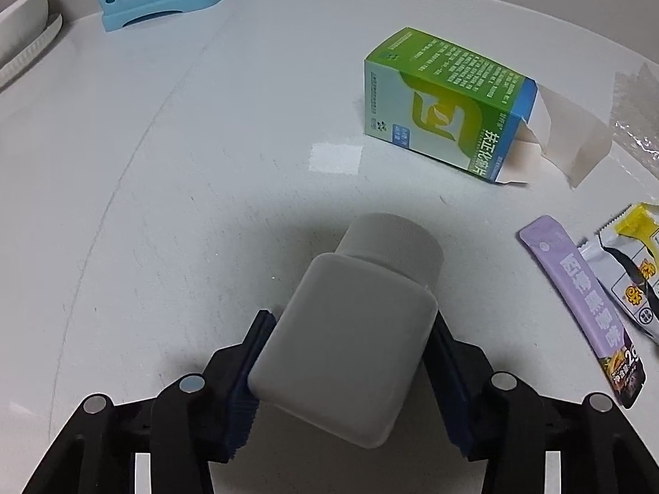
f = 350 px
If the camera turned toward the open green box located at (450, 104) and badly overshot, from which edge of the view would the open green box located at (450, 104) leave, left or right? Left.
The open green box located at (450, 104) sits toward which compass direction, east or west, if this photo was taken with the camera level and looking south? West.
